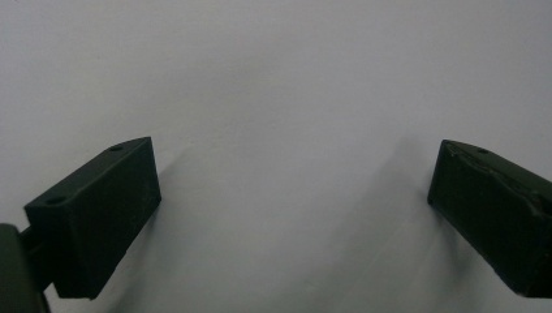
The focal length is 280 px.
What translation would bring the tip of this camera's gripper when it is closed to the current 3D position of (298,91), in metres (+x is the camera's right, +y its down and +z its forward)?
(-0.001, -0.029, 0.005)

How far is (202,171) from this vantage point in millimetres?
101

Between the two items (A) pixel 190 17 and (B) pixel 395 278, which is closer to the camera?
(B) pixel 395 278

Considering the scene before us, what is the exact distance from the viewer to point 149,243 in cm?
9.1

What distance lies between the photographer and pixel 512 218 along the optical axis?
6.1cm

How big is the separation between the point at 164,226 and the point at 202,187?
0.69 inches

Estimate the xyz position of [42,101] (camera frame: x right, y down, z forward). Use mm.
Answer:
(-93, -22, 111)

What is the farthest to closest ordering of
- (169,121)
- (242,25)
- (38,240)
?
(242,25) → (169,121) → (38,240)

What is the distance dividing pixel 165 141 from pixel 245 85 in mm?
39

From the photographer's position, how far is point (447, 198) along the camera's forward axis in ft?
0.27

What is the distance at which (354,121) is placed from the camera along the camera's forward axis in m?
0.11

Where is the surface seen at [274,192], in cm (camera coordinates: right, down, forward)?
(-0.1, 1.2, 9.9)

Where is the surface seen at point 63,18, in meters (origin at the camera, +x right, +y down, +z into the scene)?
(-0.098, -0.063, 0.129)

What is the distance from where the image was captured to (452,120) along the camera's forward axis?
0.11 metres

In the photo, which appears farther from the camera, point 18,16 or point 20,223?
point 18,16

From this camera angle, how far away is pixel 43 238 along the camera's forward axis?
0.181ft

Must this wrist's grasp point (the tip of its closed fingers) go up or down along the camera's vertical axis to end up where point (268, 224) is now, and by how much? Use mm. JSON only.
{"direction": "down", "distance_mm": 21}

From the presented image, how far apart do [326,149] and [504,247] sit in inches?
2.32

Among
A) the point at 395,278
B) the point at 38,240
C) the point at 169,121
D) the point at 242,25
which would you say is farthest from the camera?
the point at 242,25

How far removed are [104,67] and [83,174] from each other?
0.243ft

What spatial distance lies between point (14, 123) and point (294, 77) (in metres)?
0.11

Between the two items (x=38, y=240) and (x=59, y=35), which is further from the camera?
(x=59, y=35)

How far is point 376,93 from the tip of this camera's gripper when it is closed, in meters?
0.04

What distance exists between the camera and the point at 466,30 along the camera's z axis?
5.25 inches

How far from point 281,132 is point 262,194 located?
0.085 feet

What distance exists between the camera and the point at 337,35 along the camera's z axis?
0.13 m

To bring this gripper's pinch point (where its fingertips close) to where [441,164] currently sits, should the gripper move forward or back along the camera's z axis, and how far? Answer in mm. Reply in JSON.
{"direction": "back", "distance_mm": 31}
